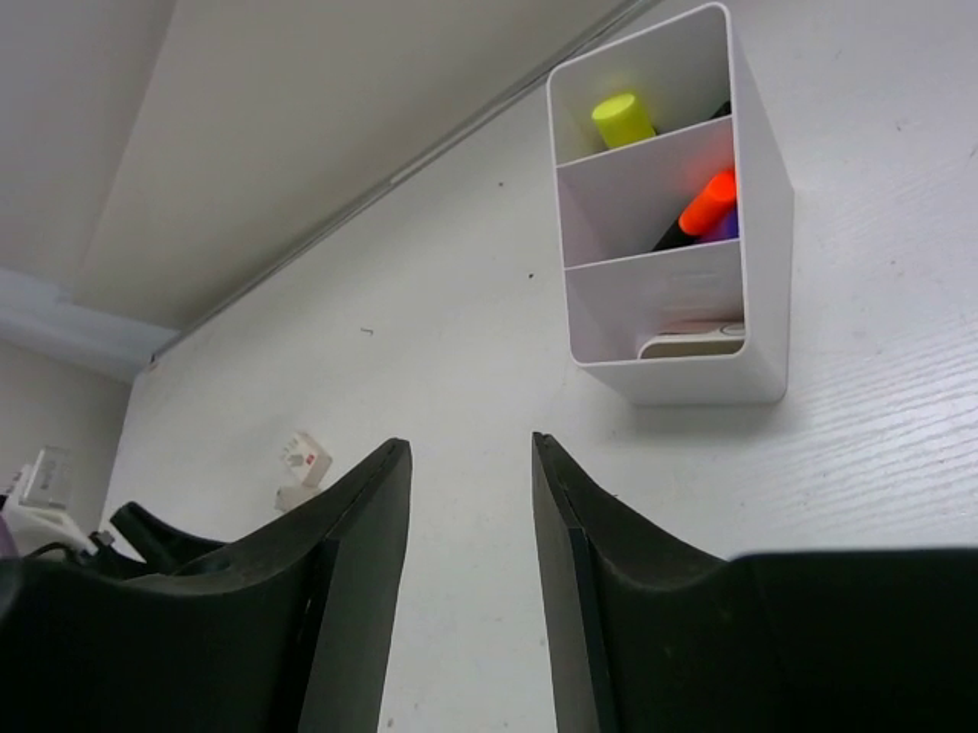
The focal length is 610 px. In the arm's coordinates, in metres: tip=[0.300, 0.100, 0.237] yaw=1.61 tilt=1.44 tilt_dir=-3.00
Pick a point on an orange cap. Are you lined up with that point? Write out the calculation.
Orange cap: pixel (711, 205)
Where the gripper would land if lowered vertically: (750, 584)
Gap right in the image ≈ 0.044 m (measured in the arm's xy plane; from this camera angle, the point appears left of the landing spot)
Gap up in the image ≈ 0.157 m
Image right, in the arm's axes = (cos(yaw), sin(yaw)) = (cos(1.61), sin(1.61)) = (-0.039, 0.999)
Image up, in the arm's axes = (-sin(yaw), cos(yaw)) = (-0.999, -0.039)
Move = gap right × image right + gap up × image up = 0.044 × (-0.039, 0.999) + 0.157 × (-0.999, -0.039) = (-0.159, 0.038) m
Target = tip + move = (0.300, 0.100) + (-0.159, 0.038) = (0.141, 0.138) m
Distance to move = √((-0.159)² + 0.038²) = 0.163 m
Lined up (within 0.02 m)? 0.163 ≥ 0.02, so no
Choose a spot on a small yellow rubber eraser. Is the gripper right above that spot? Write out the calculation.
Small yellow rubber eraser: pixel (622, 121)
Where the gripper would land if lowered vertically: (750, 584)
Gap right in the image ≈ 0.017 m (measured in the arm's xy plane; from this camera angle, the point appears left of the landing spot)
Gap up in the image ≈ 0.218 m
Image right, in the arm's axes = (cos(yaw), sin(yaw)) = (cos(1.61), sin(1.61)) = (-0.039, 0.999)
Image up, in the arm's axes = (-sin(yaw), cos(yaw)) = (-0.999, -0.039)
Move = gap right × image right + gap up × image up = 0.017 × (-0.039, 0.999) + 0.218 × (-0.999, -0.039) = (-0.218, 0.008) m
Target = tip + move = (0.300, 0.100) + (-0.218, 0.008) = (0.082, 0.108) m
Distance to move = √((-0.218)² + 0.008²) = 0.218 m
Lined up (within 0.02 m)? 0.218 ≥ 0.02, so no
